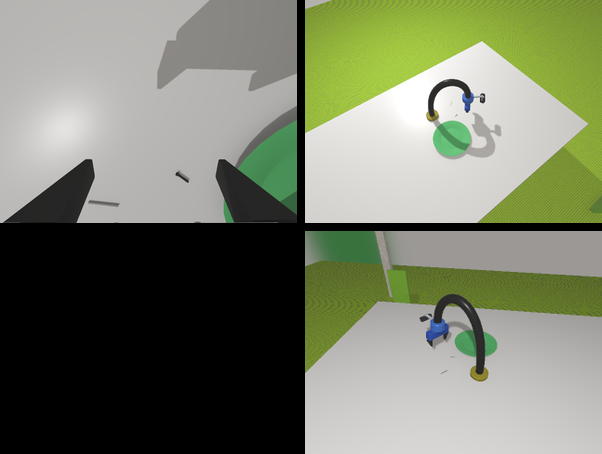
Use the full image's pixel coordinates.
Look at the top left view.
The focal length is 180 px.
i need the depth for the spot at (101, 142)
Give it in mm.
210 mm
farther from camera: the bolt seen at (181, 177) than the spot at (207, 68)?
Yes
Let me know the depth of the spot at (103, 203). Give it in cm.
24.7 cm
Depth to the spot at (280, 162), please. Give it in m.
0.206 m
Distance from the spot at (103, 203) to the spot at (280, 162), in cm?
23.7 cm
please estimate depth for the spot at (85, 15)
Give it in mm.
158 mm
